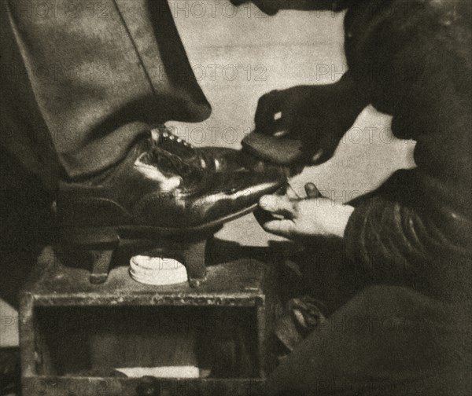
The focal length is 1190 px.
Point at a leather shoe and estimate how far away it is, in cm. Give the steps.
Pixel: (167, 188)
Edges: (57, 201), (282, 176)
Apparent span = √((282 - 57)² + (201 - 176)²) = 226 px
Physical span ≈ 29.0 cm
Depth = focal length × physical span / apparent span = 1190 × 29.0 / 226 = 152.7 cm
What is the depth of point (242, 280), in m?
1.539
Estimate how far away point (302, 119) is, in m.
1.573
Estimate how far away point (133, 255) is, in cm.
158.8
